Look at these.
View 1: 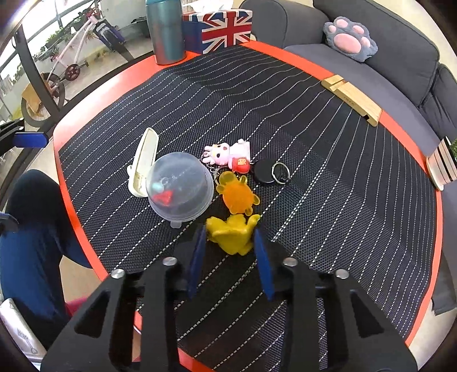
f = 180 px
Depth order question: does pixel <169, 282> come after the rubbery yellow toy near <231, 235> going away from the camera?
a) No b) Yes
a) No
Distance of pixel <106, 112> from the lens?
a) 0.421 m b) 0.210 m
b) 0.210 m
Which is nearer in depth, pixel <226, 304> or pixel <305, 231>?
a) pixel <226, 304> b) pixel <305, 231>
a) pixel <226, 304>
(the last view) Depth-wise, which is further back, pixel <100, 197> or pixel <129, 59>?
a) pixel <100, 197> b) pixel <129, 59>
b) pixel <129, 59>
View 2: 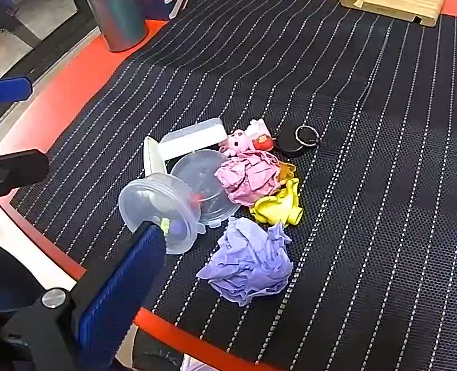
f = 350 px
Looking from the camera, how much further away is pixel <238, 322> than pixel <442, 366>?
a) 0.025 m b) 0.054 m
b) 0.054 m
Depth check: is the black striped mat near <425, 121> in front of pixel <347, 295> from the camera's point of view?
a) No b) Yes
a) No
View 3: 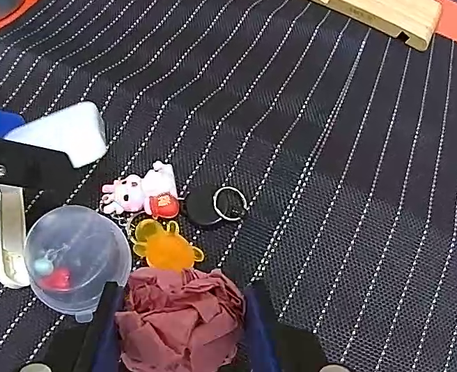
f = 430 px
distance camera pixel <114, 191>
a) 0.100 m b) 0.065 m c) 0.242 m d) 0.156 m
c) 0.242 m
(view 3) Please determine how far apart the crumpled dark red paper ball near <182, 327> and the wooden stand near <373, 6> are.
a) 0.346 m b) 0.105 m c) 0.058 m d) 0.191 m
a) 0.346 m
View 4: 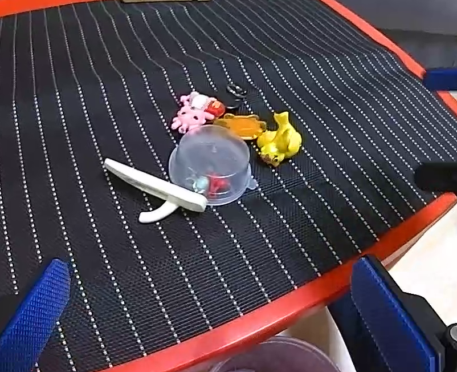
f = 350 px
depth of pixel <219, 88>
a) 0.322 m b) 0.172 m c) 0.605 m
a) 0.322 m
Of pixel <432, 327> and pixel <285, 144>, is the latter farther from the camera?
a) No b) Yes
b) Yes
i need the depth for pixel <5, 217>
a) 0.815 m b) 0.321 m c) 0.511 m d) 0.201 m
d) 0.201 m
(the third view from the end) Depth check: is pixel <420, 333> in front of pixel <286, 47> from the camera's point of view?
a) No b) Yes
b) Yes
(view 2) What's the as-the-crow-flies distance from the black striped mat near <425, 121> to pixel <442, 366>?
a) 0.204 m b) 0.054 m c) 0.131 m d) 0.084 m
a) 0.204 m
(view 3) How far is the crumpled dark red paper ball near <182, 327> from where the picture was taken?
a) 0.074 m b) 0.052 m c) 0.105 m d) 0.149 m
c) 0.105 m
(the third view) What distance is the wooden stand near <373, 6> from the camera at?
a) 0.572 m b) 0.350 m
b) 0.350 m
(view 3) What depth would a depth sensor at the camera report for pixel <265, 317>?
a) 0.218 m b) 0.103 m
b) 0.103 m
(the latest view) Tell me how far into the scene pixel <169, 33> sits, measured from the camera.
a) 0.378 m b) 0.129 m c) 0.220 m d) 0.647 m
a) 0.378 m
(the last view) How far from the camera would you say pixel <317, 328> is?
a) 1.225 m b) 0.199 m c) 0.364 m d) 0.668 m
d) 0.668 m
